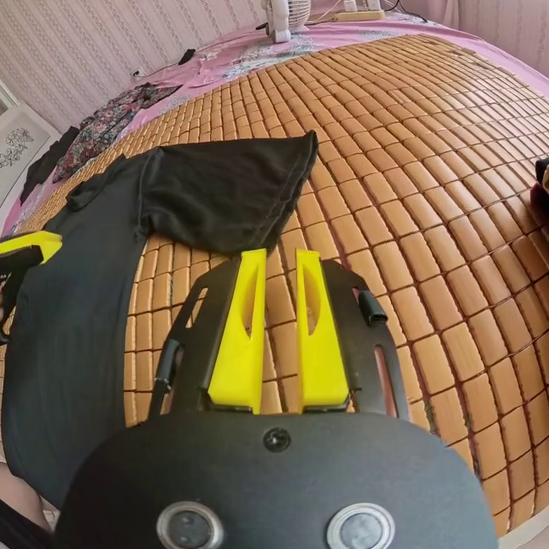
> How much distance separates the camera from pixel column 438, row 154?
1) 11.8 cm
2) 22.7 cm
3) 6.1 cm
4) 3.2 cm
2
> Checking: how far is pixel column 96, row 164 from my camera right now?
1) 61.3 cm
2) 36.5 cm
1
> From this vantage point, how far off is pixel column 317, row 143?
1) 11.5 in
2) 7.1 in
1
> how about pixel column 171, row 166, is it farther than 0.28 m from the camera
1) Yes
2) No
1
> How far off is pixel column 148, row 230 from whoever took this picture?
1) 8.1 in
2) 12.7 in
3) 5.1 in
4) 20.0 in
2
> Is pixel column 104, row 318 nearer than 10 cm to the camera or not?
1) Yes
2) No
2
